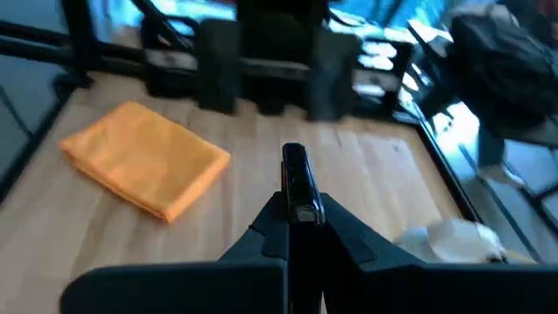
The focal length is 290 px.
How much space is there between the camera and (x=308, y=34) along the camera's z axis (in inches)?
7.77

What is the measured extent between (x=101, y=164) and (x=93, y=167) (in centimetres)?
1.0

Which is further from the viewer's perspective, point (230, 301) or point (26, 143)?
point (26, 143)

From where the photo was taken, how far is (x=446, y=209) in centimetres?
55.9

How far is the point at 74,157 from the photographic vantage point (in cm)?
38.9

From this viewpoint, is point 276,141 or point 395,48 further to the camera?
point 276,141

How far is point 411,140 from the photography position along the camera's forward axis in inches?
26.79

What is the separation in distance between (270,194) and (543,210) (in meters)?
2.482

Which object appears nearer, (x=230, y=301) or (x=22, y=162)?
(x=230, y=301)

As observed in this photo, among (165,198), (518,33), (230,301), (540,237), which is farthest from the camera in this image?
(540,237)

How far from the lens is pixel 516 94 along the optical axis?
0.966m

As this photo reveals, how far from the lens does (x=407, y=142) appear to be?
0.672m

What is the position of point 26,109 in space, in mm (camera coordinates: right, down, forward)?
(-390, -73, 440)

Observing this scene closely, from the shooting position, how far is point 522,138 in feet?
3.007

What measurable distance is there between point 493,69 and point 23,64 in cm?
131.6

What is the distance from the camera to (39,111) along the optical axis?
443mm

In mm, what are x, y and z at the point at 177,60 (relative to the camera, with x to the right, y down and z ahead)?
(-74, -70, 207)

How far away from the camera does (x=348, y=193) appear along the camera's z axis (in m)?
0.514

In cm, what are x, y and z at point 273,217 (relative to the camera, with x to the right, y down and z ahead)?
(-0.2, 1.7, 8.2)

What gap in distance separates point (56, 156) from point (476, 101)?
1.209 metres

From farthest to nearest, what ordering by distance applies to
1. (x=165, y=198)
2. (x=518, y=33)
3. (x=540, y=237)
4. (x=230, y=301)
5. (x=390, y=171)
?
(x=540, y=237) > (x=518, y=33) > (x=390, y=171) > (x=165, y=198) > (x=230, y=301)

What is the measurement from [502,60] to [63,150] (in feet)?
4.213

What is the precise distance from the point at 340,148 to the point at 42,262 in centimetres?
49.3
